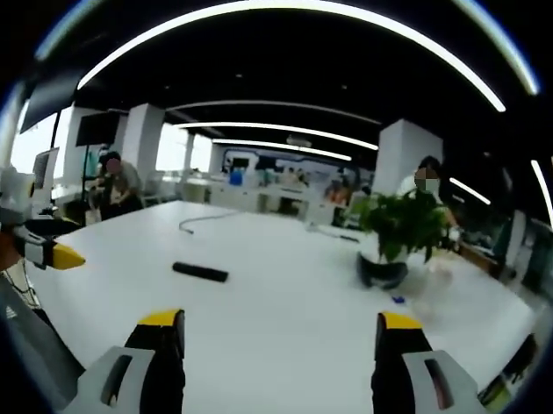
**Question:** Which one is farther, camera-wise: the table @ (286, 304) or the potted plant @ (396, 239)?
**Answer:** The potted plant

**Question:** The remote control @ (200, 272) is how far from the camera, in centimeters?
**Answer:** About 41.4 cm

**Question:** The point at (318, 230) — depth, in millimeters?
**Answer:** About 1015 mm

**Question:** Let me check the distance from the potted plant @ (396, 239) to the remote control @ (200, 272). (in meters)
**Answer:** About 0.550 m

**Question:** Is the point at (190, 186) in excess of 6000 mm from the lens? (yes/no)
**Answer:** No

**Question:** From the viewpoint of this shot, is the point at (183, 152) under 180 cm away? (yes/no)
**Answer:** No

